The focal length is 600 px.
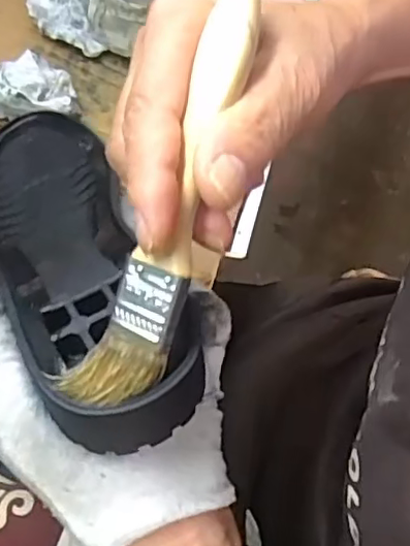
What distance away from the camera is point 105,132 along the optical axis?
1.455 ft

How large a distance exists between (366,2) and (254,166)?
4.35 inches

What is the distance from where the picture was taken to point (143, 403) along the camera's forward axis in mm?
193

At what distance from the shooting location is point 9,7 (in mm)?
459

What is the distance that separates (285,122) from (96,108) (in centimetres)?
29.7

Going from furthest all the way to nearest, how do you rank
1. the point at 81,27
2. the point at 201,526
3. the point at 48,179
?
1. the point at 81,27
2. the point at 48,179
3. the point at 201,526

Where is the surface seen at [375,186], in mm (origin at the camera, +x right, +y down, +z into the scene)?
(386, -199, 1373)

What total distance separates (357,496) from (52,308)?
0.451ft

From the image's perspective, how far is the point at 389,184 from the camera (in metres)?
1.377

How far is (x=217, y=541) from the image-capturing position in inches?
9.37

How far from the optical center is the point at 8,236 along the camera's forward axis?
0.276 m

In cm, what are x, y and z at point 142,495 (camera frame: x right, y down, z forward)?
(-2.2, 7.6, 21.8)

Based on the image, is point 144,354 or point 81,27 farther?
point 81,27

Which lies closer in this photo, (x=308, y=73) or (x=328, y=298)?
(x=308, y=73)

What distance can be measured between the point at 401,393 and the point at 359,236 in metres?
1.231

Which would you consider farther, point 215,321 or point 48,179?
point 48,179

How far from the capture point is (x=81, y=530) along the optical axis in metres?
0.211

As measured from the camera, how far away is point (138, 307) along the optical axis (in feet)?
0.624

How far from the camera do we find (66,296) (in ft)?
0.755

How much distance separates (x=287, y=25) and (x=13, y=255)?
0.490 feet

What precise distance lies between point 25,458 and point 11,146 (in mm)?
189

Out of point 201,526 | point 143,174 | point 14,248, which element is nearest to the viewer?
point 143,174

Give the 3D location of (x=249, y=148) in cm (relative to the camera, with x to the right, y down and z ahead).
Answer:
(1.3, -3.6, 17.1)
